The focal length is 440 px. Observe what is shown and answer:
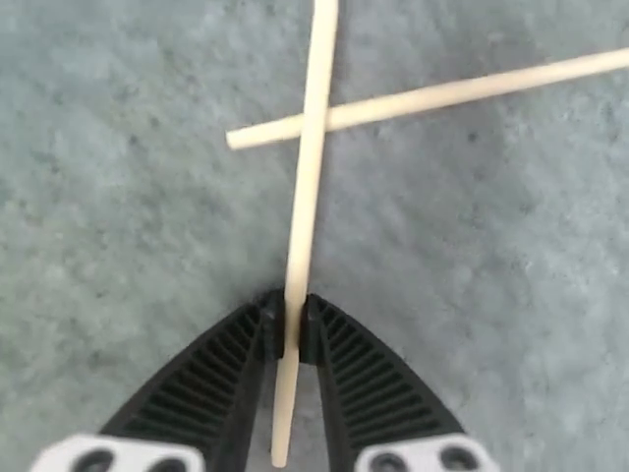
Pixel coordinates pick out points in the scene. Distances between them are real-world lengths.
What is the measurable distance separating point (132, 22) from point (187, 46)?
0.01 meters

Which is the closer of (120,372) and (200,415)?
(200,415)

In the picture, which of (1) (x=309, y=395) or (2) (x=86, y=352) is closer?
(2) (x=86, y=352)

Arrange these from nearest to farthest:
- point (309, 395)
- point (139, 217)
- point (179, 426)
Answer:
point (179, 426)
point (139, 217)
point (309, 395)

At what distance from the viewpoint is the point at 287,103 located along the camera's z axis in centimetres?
11.1

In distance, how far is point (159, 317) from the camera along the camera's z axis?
0.11 meters

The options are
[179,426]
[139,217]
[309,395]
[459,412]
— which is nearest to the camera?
[179,426]

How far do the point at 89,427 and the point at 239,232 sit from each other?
2.37 inches

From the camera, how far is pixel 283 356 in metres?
0.12

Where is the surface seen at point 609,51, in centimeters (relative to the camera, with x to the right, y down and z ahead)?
(9.2, -6.0, 14.3)

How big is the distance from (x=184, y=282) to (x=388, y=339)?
0.205 ft

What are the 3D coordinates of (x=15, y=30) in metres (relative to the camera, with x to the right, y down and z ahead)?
(-0.064, -0.043, 0.091)

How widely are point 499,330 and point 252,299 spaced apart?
84 mm

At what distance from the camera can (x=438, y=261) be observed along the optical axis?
0.14 m

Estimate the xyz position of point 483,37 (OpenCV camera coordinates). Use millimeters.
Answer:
(45, -56, 126)

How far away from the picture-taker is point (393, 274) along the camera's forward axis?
13.1cm

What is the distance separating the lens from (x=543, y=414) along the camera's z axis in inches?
6.31

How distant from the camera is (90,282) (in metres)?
0.10

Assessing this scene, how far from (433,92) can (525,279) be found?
0.226 ft

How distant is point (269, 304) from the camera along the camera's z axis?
11.3cm

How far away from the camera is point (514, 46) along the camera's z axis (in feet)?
0.43

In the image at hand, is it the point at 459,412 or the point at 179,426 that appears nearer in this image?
the point at 179,426

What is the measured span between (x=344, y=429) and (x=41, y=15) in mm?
104
